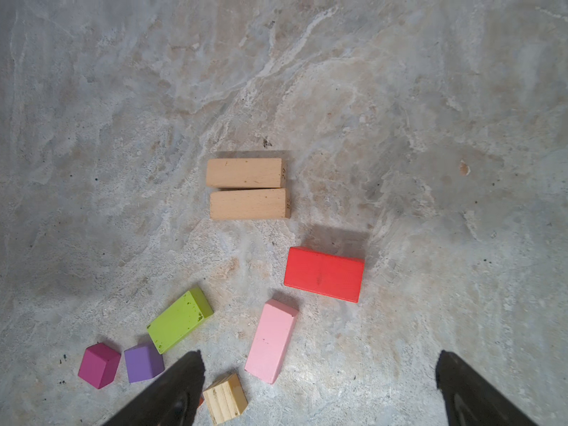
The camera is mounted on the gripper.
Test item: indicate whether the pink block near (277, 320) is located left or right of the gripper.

Left.

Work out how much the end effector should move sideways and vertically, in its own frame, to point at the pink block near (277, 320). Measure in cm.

Left: 3.4 centimetres, down: 7.3 centimetres.

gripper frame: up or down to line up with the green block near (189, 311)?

Down.

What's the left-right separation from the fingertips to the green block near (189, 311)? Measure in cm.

Left: 12.0 centimetres.

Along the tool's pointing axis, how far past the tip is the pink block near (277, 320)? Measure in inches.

~3.6 inches.

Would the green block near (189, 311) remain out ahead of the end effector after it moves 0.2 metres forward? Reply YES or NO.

NO.

